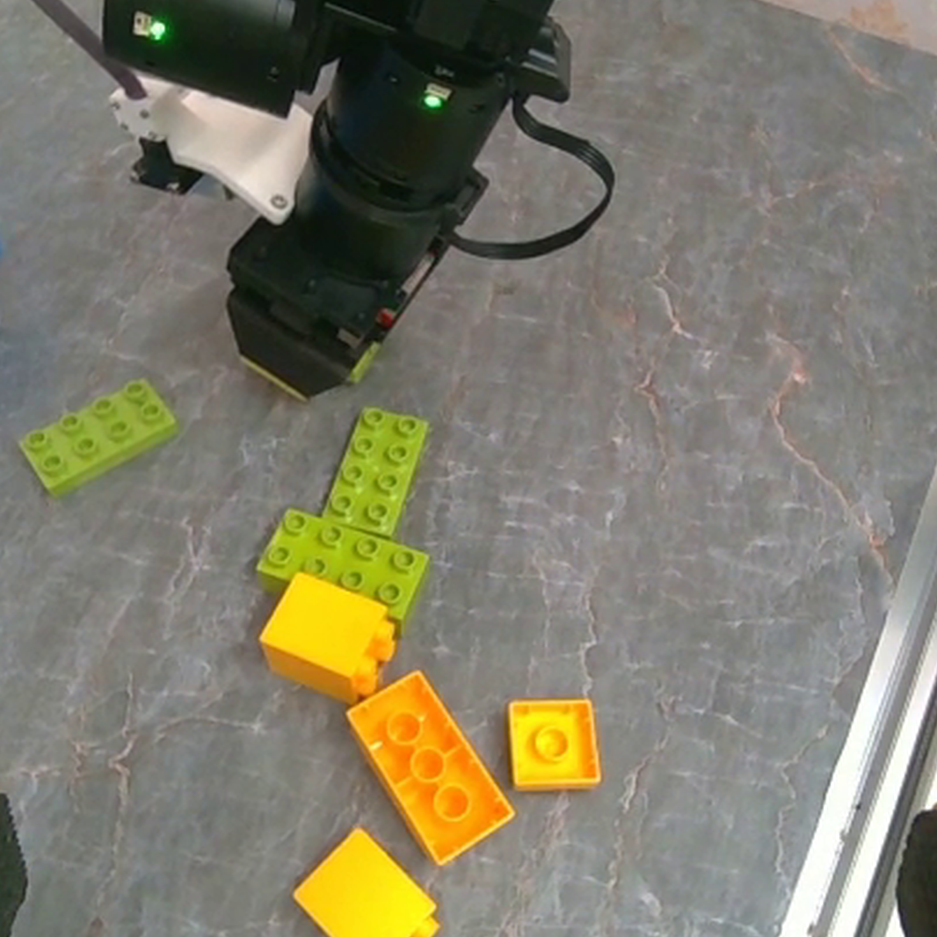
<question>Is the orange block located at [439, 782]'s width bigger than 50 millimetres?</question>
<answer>no</answer>
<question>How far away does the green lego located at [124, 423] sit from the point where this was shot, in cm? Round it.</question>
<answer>41 centimetres</answer>
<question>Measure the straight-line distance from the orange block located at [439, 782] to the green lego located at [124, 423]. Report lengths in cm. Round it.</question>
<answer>22 centimetres</answer>
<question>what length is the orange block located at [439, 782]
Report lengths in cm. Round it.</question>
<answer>6 centimetres</answer>
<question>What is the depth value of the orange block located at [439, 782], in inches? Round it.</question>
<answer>13 inches</answer>
